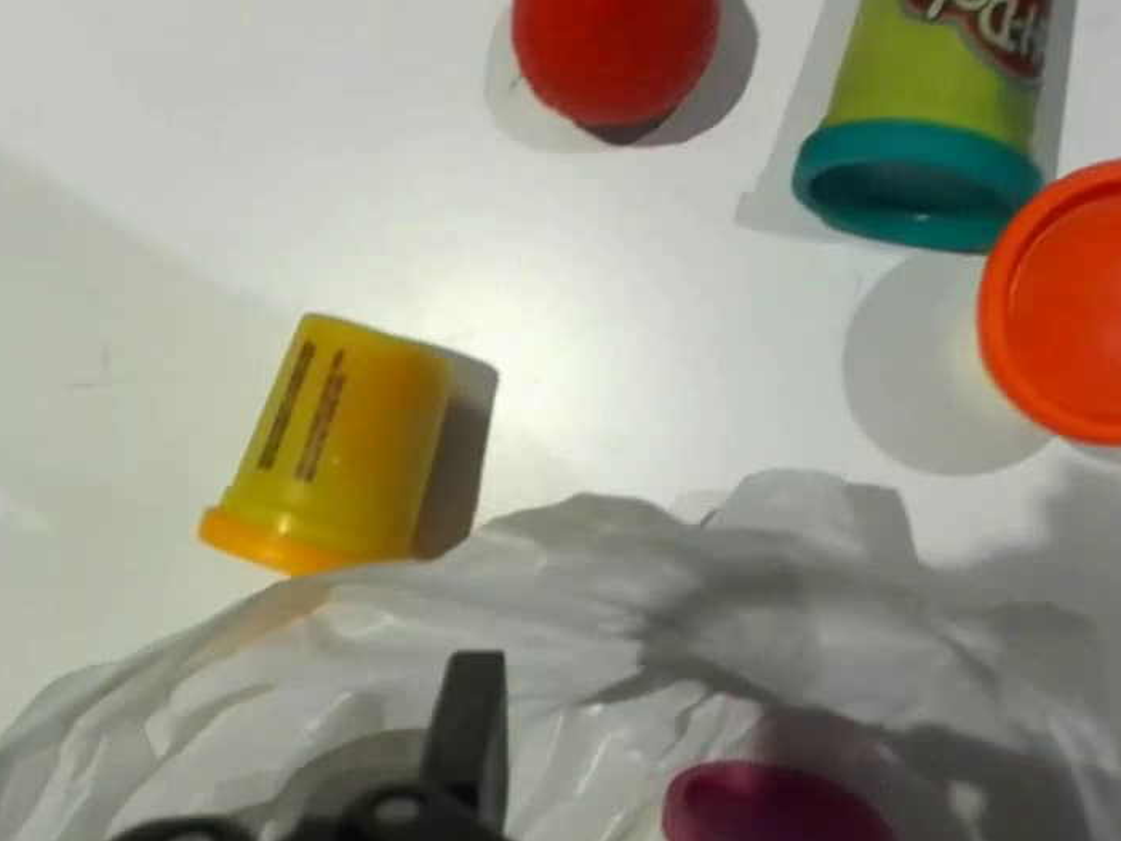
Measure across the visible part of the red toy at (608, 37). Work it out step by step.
Actual span ≈ 4.3 cm
Edges: (512, 37), (715, 37)
Span in the image = 715 - 512 = 203 px
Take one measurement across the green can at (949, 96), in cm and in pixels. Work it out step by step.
Actual span ≈ 3.9 cm
Edges: (834, 89), (1037, 102)
Span in the image = sqrt((1037 - 834)^2 + (102 - 89)^2) = 203 px
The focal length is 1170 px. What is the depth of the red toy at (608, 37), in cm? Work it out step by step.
Depth = focal length * actual span / span in the image = 1170 * 4.3 / 203 = 24.8 cm
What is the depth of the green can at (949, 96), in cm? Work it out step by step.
Depth = focal length * actual span / span in the image = 1170 * 3.9 / 203 = 22.5 cm
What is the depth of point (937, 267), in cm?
27.1
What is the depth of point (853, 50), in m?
0.241
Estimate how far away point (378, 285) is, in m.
0.294
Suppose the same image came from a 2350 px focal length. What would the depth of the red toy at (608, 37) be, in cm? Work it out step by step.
Depth = focal length * actual span / span in the image = 2350 * 4.3 / 203 = 49.8 cm
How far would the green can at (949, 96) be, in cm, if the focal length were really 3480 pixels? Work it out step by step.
Depth = focal length * actual span / span in the image = 3480 * 3.9 / 203 = 66.9 cm
